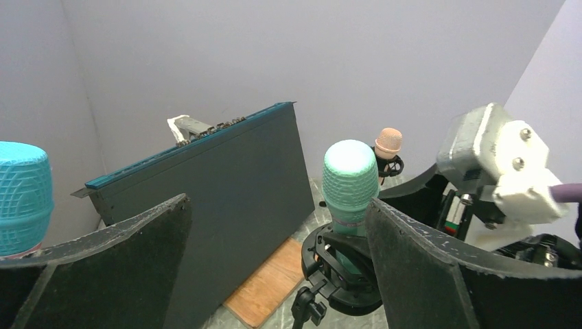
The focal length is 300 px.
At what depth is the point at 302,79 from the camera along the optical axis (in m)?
0.780

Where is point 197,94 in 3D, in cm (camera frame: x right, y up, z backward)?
(-23.6, 18.3, -75.0)

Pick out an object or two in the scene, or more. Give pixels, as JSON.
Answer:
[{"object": "black ring mount", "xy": [338, 270]}]

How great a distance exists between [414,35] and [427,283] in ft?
2.727

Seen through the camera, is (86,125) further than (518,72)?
No

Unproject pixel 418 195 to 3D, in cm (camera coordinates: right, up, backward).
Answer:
(9.7, -2.2, -22.2)

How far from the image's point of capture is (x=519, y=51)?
2.785 feet

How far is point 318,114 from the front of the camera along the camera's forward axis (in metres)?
0.848

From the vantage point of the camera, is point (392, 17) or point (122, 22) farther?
point (392, 17)

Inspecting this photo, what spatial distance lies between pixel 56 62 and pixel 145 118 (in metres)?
0.228

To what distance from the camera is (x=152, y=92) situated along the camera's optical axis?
2.384ft

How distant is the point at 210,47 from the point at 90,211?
0.481 meters

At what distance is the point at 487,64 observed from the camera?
855 millimetres

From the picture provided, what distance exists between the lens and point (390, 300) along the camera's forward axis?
0.112 m

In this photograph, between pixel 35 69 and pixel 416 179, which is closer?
pixel 416 179

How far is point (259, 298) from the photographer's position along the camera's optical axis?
0.575 meters

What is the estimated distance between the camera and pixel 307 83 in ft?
2.589
